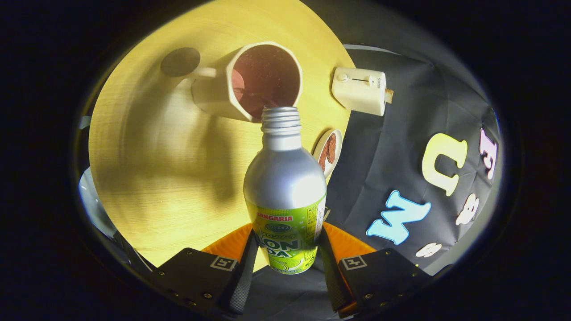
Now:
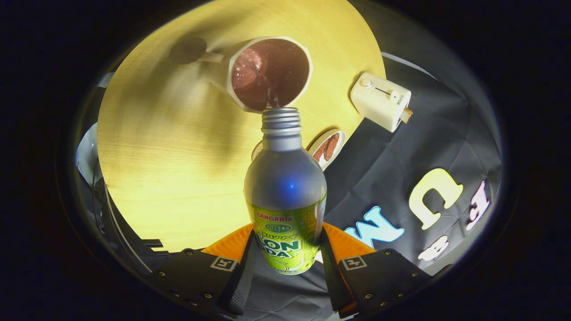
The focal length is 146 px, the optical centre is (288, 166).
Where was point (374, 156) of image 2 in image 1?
[373, 145]
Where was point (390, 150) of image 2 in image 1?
[386, 133]
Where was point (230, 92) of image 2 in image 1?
[233, 101]
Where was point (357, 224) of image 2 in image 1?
[382, 213]
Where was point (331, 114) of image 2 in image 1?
[322, 117]
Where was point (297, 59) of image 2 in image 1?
[284, 64]
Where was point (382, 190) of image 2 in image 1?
[393, 173]
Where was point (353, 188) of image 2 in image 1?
[366, 181]
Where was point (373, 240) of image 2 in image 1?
[404, 224]
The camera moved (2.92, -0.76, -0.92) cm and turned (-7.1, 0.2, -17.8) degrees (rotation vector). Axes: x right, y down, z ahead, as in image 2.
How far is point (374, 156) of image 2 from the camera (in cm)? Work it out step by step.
In image 1: (373, 145)
Lens distortion: too large to triangulate
Depth by eye ≈ 64.2 cm
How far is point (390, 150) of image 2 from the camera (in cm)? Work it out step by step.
In image 1: (386, 133)
Lens distortion: too large to triangulate
Depth by eye ≈ 59.7 cm
